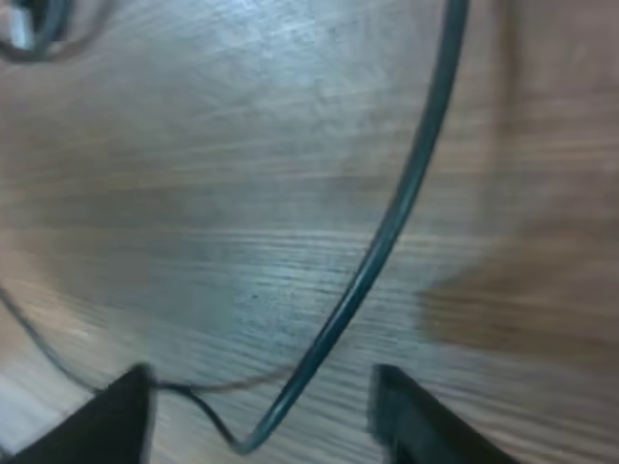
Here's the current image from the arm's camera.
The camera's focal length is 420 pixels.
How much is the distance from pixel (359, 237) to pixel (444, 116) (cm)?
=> 3.4 cm
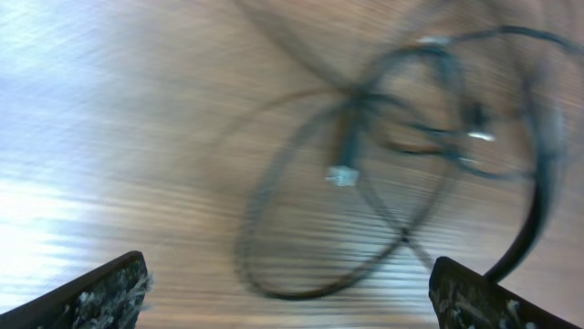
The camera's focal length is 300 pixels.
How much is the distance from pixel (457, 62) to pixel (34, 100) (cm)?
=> 27.6 cm
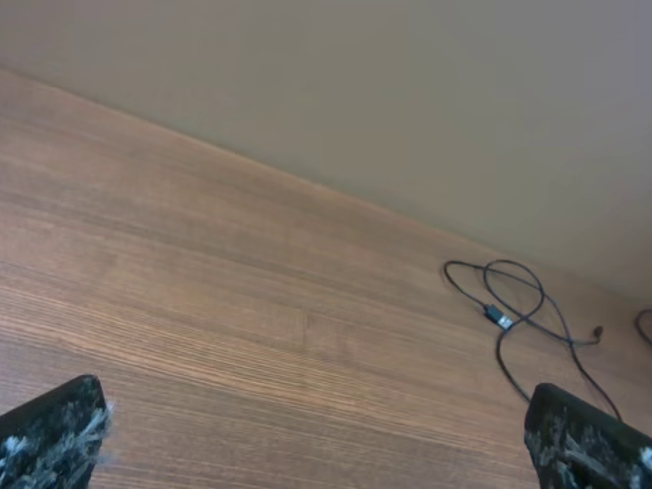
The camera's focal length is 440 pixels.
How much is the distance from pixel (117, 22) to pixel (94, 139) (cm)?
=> 15.3 cm
